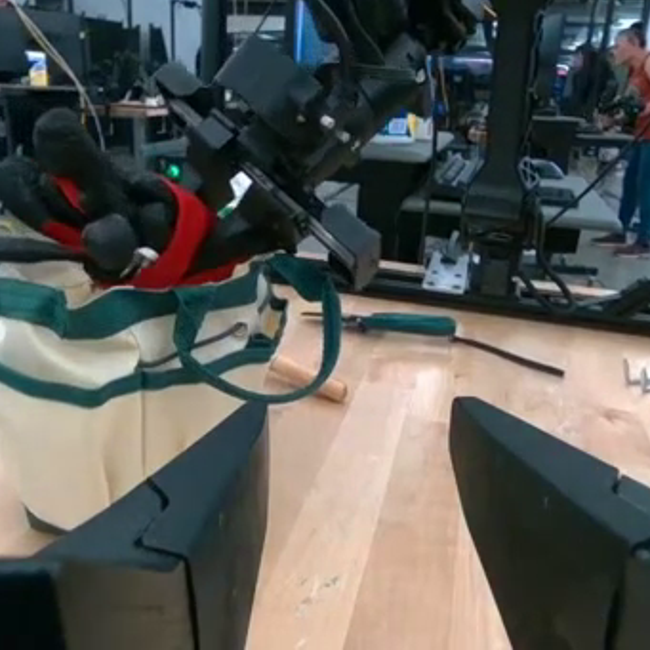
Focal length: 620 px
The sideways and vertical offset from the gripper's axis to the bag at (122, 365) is 4.0 inches left and 3.1 inches down.
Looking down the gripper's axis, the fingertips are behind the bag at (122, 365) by 7.6 inches.
